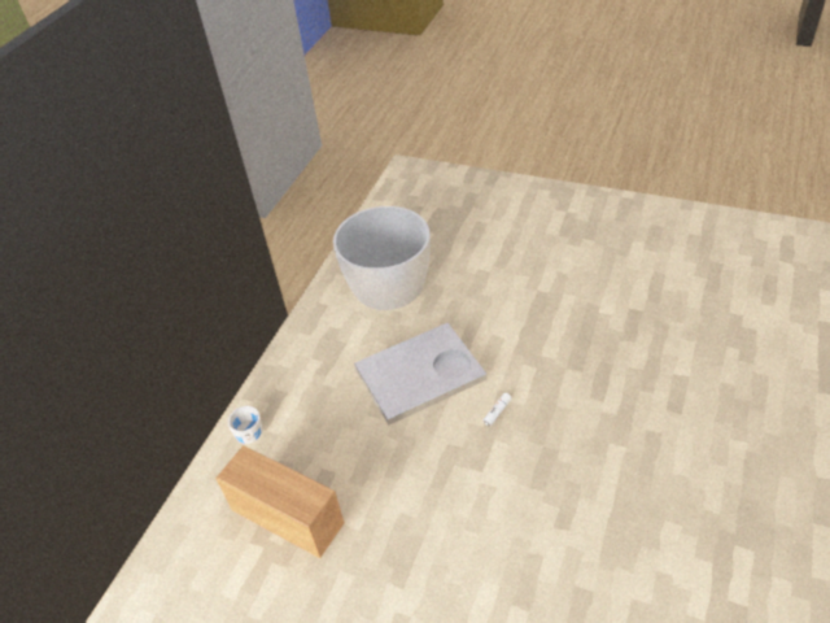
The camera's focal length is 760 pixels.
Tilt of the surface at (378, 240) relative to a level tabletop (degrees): 79
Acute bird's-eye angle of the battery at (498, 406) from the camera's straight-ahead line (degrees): 41
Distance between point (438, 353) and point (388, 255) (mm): 194
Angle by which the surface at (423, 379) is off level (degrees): 0
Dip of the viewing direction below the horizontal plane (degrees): 46
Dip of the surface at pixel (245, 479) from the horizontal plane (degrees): 0
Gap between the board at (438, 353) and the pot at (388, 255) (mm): 59
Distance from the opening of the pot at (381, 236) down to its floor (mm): 81
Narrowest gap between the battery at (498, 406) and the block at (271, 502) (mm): 187
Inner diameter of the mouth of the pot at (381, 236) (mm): 116
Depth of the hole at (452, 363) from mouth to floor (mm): 10
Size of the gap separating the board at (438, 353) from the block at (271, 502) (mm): 124
